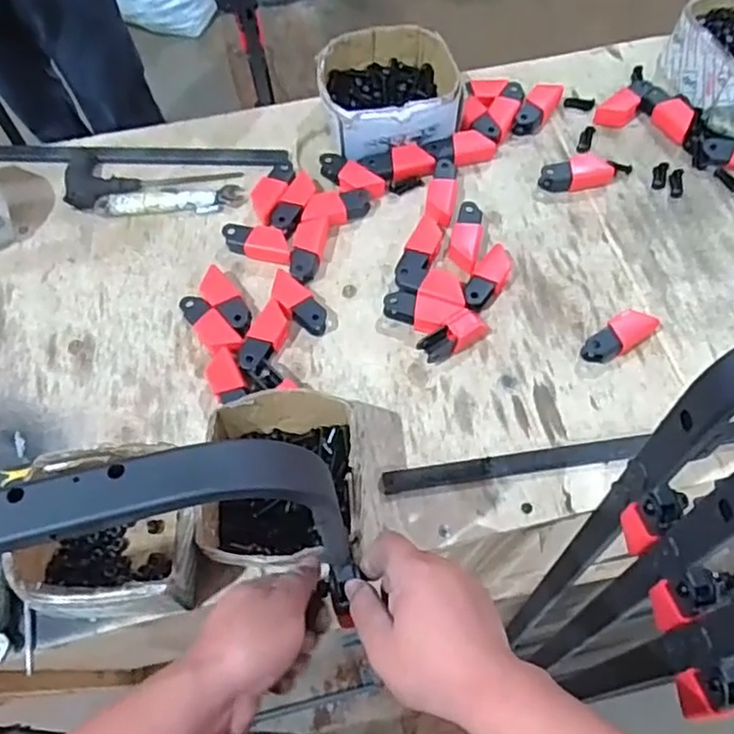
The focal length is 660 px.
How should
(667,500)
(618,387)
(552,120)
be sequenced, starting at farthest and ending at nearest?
(552,120), (618,387), (667,500)

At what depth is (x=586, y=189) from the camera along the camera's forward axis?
0.854m

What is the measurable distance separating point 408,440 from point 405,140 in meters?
0.391

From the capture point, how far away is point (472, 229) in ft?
2.614

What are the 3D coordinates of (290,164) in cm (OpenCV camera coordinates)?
(-9.7, -25.6, 83.7)

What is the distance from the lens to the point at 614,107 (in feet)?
2.967

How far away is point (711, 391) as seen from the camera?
1.408 ft

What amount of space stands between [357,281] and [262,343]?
142 millimetres

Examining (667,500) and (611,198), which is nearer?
(667,500)

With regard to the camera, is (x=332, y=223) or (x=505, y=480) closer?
(x=505, y=480)

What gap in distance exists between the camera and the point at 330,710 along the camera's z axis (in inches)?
49.73

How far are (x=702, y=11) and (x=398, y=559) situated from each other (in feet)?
3.036

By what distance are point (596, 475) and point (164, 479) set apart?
1.554 ft

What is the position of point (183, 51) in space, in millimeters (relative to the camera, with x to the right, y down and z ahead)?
(-647, -1107, 2323)

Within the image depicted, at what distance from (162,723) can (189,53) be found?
7.891ft

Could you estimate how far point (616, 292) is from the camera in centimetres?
77.6

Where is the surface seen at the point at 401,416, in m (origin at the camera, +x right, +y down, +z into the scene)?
(0.037, 0.052, 0.702)

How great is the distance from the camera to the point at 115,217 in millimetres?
819

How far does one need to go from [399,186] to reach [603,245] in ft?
0.862

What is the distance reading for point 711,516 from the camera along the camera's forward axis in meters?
0.443

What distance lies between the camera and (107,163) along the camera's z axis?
85.8 centimetres

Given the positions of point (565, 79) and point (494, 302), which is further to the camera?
point (565, 79)

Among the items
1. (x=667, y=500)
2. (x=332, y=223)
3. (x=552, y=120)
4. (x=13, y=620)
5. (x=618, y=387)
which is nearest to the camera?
(x=667, y=500)
